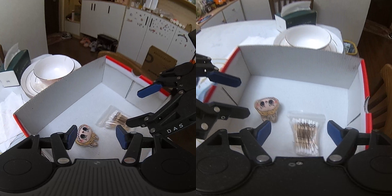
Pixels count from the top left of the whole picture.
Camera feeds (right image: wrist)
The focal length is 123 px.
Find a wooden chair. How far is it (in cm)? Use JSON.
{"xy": [391, 100], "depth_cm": 29.7}
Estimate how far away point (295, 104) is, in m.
0.283
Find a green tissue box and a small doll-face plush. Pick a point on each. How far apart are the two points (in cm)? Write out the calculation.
Green tissue box: pixel (297, 19), depth ≈ 38.9 cm
Small doll-face plush: pixel (267, 108), depth ≈ 24.6 cm
Difference across the image ≈ 30.6 cm
Depth difference = 38.9 − 24.6 = 14.3 cm
Distance = √(difference across the image² + depth difference²) = √(30.6² + 14.3²) = 33.8 cm
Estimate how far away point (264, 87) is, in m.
0.309
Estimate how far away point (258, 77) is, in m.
0.326
